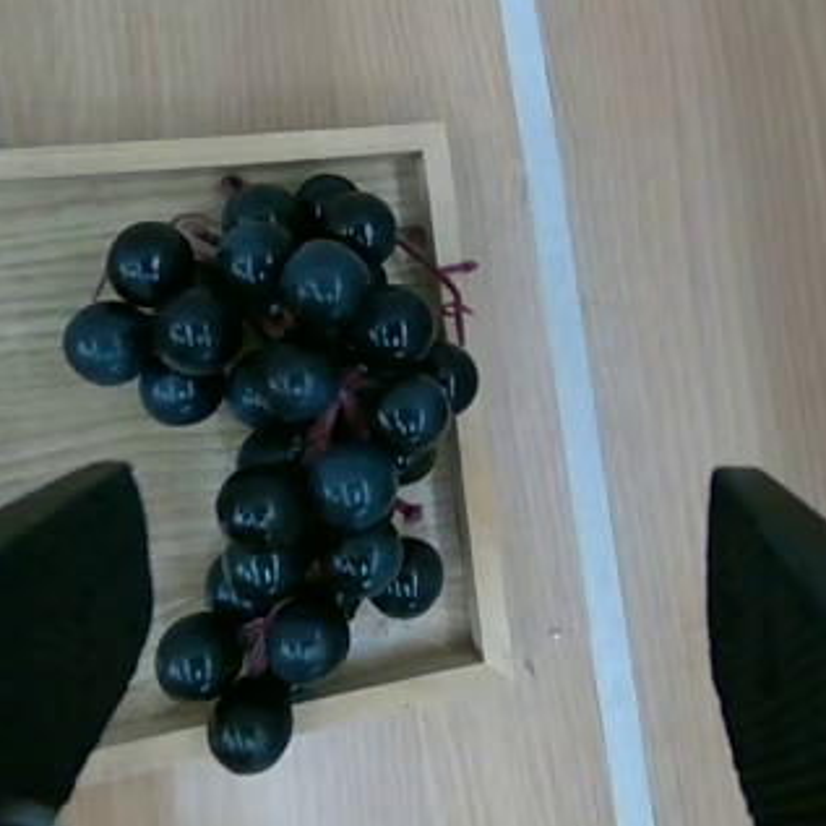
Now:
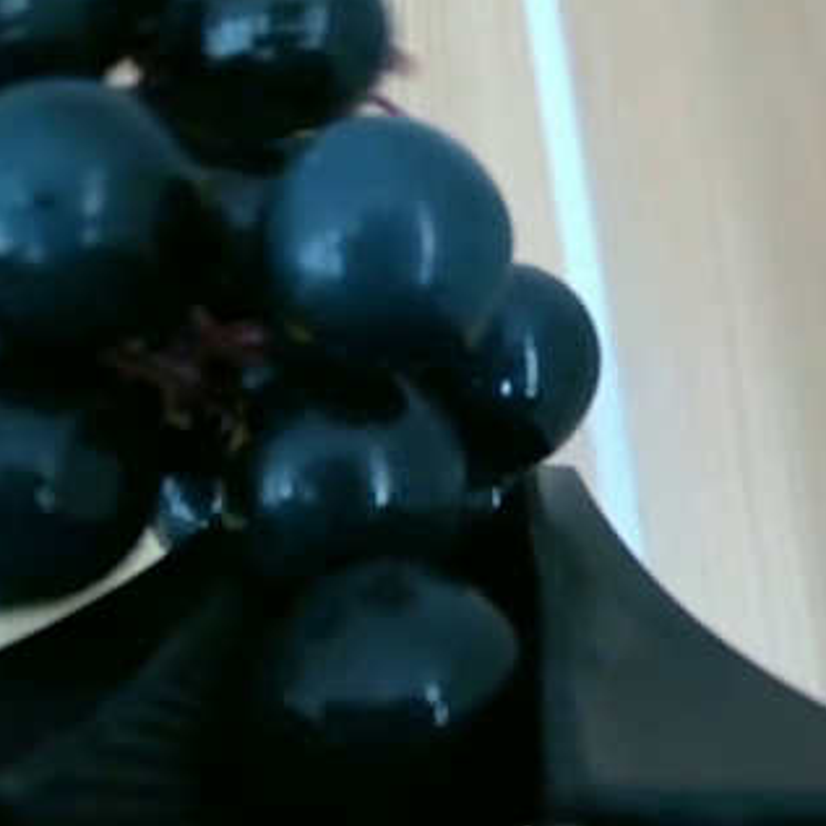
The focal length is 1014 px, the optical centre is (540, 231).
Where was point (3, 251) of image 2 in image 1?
moved
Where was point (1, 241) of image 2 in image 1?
moved
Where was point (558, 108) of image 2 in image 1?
out of view
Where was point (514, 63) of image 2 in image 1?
out of view
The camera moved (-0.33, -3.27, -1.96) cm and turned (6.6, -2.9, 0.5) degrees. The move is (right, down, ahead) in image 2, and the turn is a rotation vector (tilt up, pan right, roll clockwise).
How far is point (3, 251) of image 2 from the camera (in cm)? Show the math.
In image 1: it moved, so can't triangulate
Depth: about 8.2 cm
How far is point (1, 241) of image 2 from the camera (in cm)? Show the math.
In image 1: it moved, so can't triangulate
Depth: about 8.2 cm
